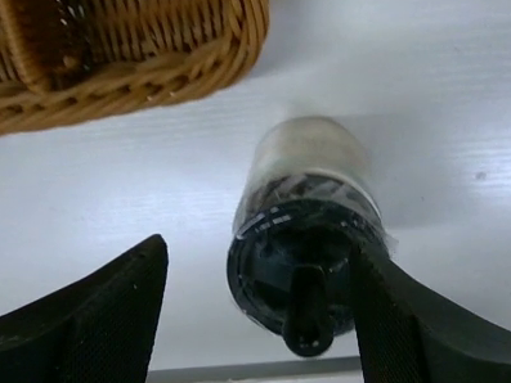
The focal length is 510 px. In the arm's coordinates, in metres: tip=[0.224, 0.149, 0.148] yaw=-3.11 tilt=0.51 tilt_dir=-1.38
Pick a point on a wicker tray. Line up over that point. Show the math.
Wicker tray: pixel (31, 3)
Where the gripper would land: (270, 197)
Error right in the image ≈ -0.111 m
Error up in the image ≈ 0.067 m
Image right, in the arm's axes = (cos(yaw), sin(yaw)) = (cos(-3.11), sin(-3.11)) = (-1.000, -0.032)
Image up, in the arm's axes = (-sin(yaw), cos(yaw)) = (0.032, -1.000)
Move = error right × image right + error up × image up = -0.111 × (-1.000, -0.032) + 0.067 × (0.032, -1.000) = (0.113, -0.063) m
Goal = tip + move = (0.224, 0.149) + (0.113, -0.063) = (0.337, 0.086) m
Distance to move = √(0.113² + (-0.063)²) = 0.129 m
Lined up before moving (within 0.02 m)? 0.129 ≥ 0.02, so no
